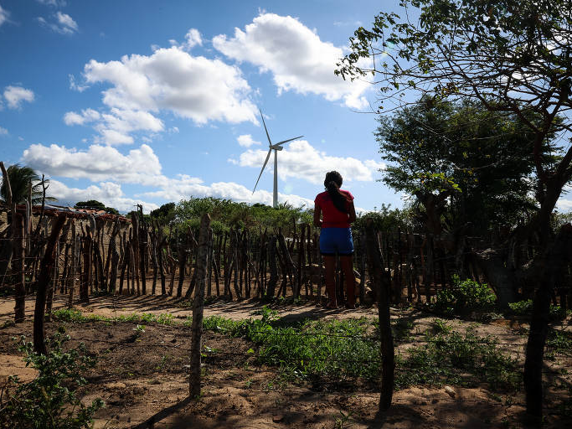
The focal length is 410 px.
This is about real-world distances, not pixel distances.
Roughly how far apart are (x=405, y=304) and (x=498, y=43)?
12.5ft

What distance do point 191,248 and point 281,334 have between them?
17.7 ft

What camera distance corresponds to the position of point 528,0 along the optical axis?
4.22m

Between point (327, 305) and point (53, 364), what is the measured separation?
14.8ft

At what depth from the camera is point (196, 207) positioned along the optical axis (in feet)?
85.8

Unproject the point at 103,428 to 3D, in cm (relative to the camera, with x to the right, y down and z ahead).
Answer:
(-108, 126, 241)

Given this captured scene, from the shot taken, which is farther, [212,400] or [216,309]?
[216,309]

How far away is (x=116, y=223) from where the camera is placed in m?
8.77

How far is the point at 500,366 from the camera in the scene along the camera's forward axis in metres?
3.47

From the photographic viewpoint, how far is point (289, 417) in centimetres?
259

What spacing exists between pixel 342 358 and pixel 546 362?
6.03 ft

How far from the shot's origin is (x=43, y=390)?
7.54 ft

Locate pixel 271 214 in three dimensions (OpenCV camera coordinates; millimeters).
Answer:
(-916, 32, 26267)

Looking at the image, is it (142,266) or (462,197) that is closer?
(142,266)

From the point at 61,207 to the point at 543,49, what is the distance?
1172cm

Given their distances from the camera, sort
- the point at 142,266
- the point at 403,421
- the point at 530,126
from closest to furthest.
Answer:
the point at 403,421
the point at 530,126
the point at 142,266

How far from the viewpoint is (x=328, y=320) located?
17.8ft

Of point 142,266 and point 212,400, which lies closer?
point 212,400

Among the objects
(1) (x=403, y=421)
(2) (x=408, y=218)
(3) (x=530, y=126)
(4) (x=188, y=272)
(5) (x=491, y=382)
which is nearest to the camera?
(1) (x=403, y=421)

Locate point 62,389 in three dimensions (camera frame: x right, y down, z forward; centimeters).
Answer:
(-137, 107, 251)

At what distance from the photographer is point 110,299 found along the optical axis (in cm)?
806

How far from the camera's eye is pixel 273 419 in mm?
2574

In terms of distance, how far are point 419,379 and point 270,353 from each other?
1342 millimetres
